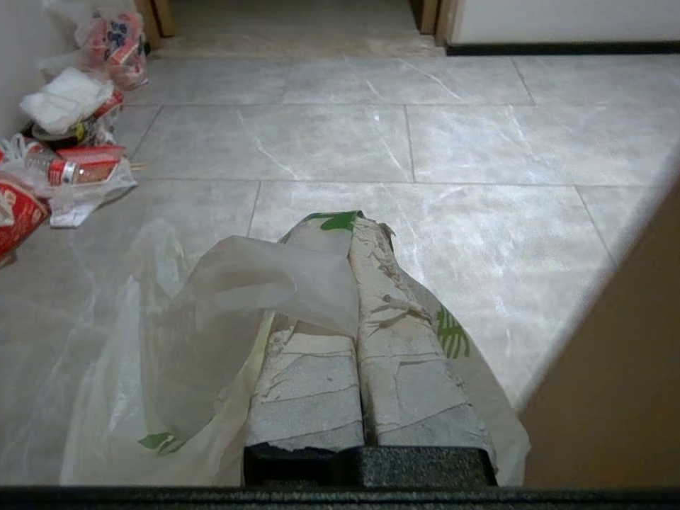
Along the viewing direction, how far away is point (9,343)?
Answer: 0.87 metres.
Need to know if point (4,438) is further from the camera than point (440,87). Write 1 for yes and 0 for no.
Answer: 0
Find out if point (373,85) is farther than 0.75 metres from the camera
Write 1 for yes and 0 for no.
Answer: 1
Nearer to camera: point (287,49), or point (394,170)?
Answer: Point (394,170).
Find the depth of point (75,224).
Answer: 1.10 metres.
